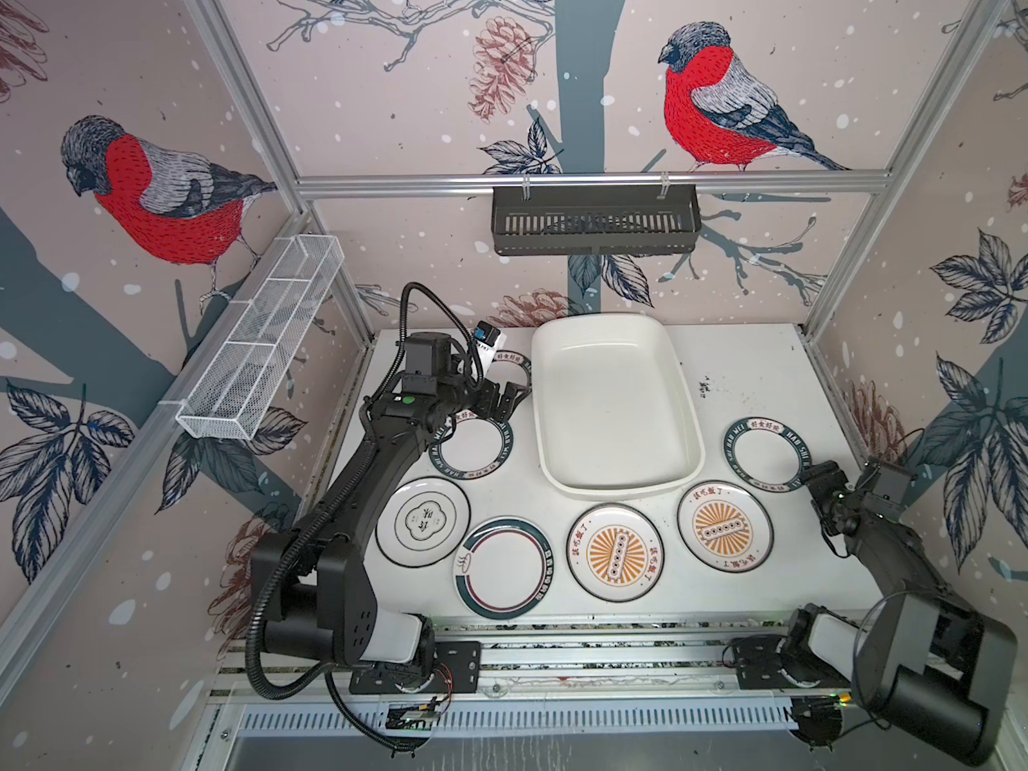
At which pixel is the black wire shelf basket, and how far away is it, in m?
(528, 220), 0.956 m
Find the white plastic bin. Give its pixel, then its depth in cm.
(615, 414), 105.9 cm
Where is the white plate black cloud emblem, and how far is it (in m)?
(422, 522), 0.905 m
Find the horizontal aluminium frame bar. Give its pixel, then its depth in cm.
(845, 181), 94.9 cm
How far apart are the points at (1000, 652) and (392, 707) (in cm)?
77.3
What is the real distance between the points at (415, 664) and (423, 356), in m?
0.424
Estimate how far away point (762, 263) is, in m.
1.132
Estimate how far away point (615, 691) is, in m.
0.734
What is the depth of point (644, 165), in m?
0.954
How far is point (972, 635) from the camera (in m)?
0.442
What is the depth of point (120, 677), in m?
0.596
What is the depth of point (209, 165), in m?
0.753
